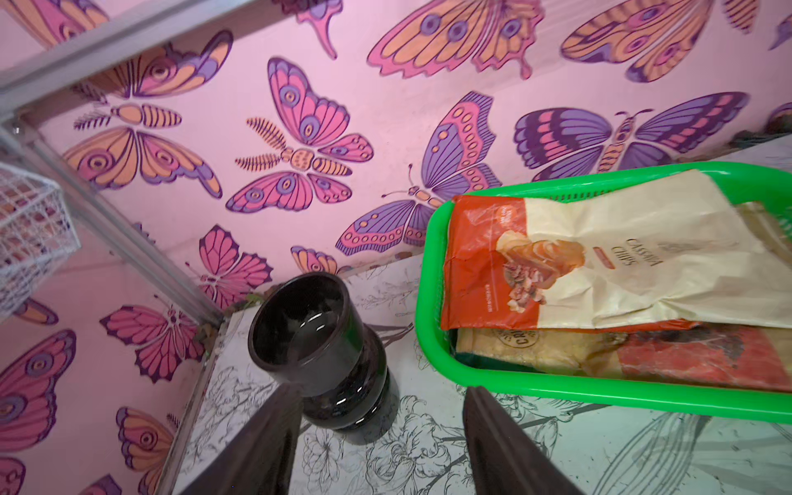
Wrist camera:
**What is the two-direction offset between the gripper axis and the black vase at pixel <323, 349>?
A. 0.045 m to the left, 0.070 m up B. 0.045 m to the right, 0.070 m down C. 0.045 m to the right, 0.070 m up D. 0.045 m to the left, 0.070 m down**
D.

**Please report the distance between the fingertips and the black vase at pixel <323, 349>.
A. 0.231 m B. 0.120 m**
B.

